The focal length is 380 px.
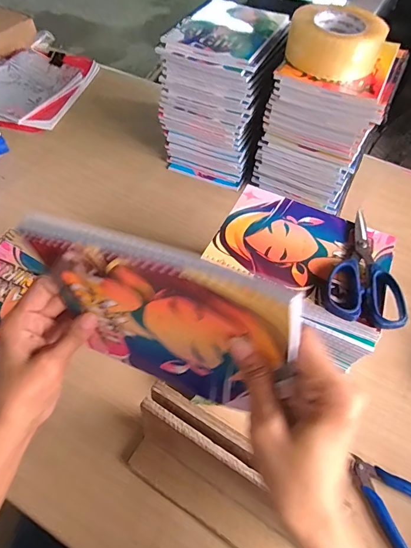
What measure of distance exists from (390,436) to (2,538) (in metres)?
0.612

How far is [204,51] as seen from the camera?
22.50 inches

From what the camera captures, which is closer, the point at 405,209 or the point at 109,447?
the point at 109,447

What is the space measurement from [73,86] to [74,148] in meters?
0.217

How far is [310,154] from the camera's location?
2.053 feet

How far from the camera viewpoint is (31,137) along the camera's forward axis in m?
0.795

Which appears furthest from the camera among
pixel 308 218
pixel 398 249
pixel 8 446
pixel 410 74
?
pixel 410 74

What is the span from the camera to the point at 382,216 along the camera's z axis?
705 millimetres

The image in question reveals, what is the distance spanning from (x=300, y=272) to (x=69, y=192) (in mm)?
474

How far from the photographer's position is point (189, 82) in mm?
610

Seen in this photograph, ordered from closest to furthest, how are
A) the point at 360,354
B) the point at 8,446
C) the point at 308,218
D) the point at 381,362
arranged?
1. the point at 8,446
2. the point at 360,354
3. the point at 308,218
4. the point at 381,362

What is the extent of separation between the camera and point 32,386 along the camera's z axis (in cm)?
27.9

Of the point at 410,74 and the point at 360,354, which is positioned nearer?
the point at 360,354

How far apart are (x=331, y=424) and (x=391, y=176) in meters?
0.706

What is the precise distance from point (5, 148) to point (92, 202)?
0.784 feet

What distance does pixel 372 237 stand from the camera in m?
0.462

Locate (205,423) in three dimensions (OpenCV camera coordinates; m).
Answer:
(0.000, 0.136, 0.344)

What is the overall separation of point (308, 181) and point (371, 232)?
230mm

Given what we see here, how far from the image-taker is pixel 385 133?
1090 mm

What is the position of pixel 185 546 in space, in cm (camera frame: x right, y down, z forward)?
(-2.0, 27.0, 37.8)

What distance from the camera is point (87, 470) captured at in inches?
16.30

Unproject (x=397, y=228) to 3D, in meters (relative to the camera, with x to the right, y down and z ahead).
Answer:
(0.348, -0.083, 0.689)

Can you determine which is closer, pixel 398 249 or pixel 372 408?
pixel 372 408
